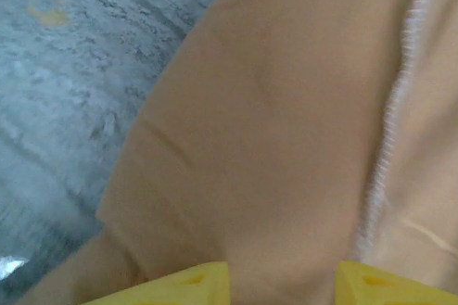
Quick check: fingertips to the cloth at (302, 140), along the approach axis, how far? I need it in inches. about 1.5in
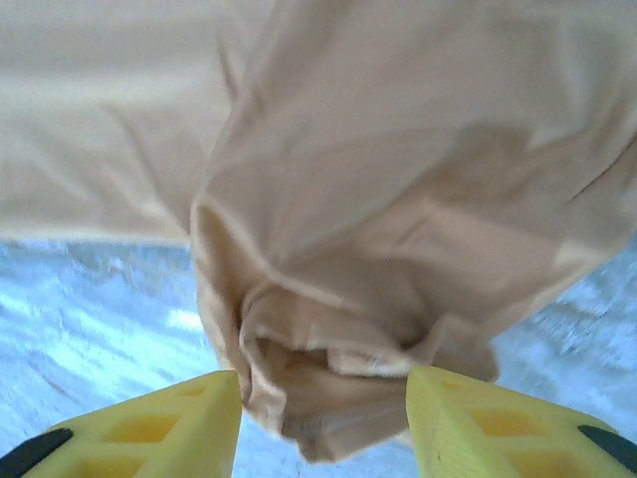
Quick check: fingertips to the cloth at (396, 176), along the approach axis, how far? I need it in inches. about 2.9in
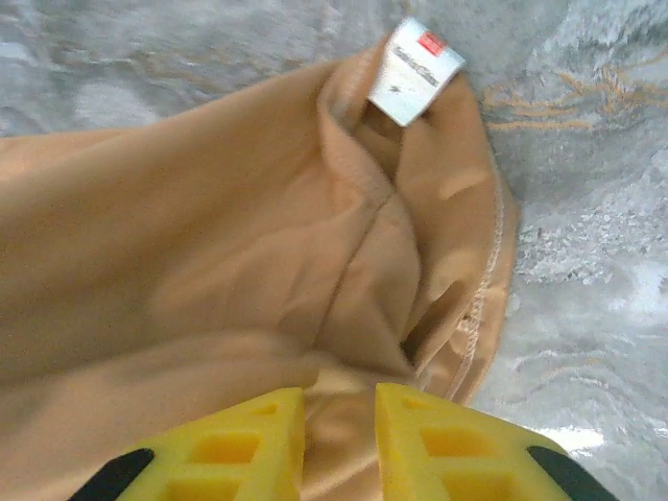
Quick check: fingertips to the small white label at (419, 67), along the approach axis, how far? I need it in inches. about 3.4in
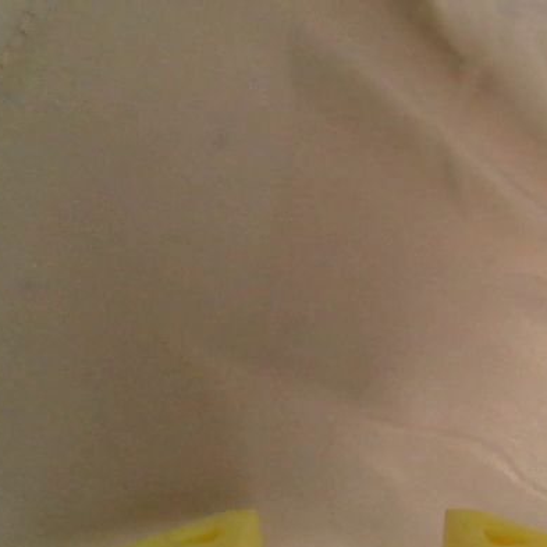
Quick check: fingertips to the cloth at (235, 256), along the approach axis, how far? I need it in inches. about 1.0in
